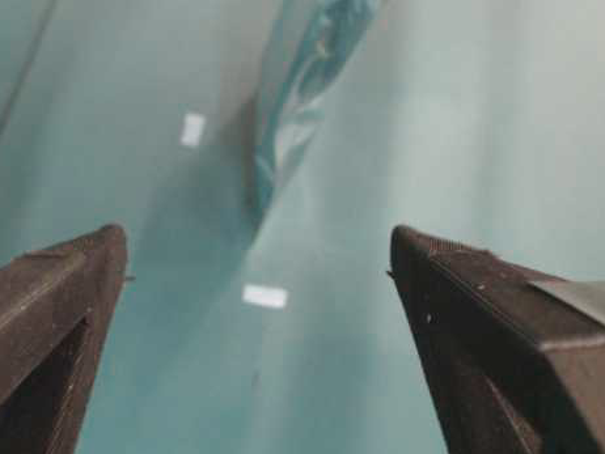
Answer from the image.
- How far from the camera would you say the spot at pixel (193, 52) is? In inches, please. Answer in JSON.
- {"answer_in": 17.0}
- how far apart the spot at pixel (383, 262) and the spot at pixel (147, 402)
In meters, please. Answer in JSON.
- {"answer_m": 0.126}
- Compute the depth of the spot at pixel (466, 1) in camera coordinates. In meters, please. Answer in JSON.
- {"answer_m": 0.498}
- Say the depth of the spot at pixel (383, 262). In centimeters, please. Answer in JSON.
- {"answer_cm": 38.7}
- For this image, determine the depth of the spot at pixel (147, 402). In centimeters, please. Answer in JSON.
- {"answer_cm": 32.9}
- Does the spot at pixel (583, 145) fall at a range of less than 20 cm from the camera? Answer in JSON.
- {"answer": false}
